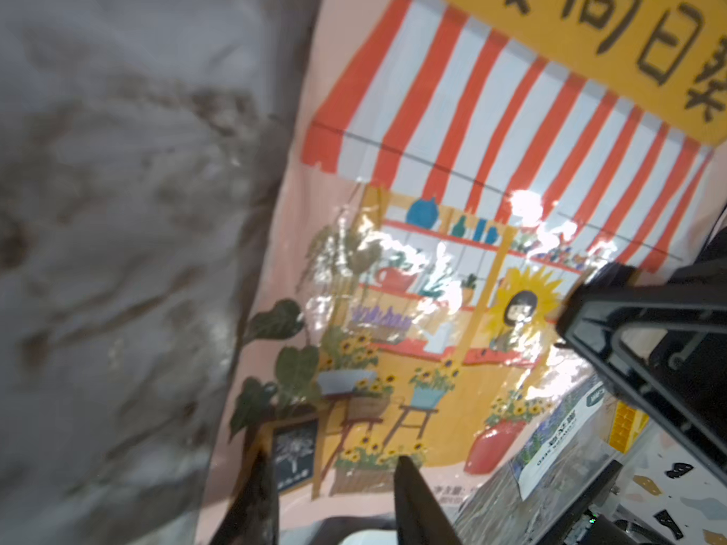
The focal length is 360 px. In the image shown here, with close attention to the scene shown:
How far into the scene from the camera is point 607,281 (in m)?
0.121

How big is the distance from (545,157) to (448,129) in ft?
0.095

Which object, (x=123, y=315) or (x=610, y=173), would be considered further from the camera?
(x=610, y=173)

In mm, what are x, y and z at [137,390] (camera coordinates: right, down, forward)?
(-42, 21, 63)

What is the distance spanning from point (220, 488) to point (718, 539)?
803mm

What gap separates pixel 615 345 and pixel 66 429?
0.133m

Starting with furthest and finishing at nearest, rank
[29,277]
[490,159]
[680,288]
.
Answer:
[680,288]
[490,159]
[29,277]

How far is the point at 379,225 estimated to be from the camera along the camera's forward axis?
78mm

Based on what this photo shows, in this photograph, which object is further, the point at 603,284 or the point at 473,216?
the point at 603,284

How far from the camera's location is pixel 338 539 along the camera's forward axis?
0.125 m

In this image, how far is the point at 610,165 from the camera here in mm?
98

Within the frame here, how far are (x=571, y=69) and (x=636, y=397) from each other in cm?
9.7

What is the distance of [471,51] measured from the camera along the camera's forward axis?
0.229 ft

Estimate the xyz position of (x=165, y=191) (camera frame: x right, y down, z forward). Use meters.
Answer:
(-0.032, -0.012, 0.055)

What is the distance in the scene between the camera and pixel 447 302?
3.88 inches

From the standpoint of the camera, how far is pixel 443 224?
8.5cm

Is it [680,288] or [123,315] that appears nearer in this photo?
[123,315]

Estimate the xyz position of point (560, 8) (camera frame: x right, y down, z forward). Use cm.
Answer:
(3.8, -4.9, 7.3)

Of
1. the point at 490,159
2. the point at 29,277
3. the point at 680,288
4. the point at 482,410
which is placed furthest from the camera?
the point at 482,410

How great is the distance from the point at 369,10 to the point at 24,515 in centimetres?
10.1

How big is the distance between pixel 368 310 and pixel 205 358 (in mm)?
38

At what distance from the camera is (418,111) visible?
7.1cm

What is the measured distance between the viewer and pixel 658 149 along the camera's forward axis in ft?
0.335
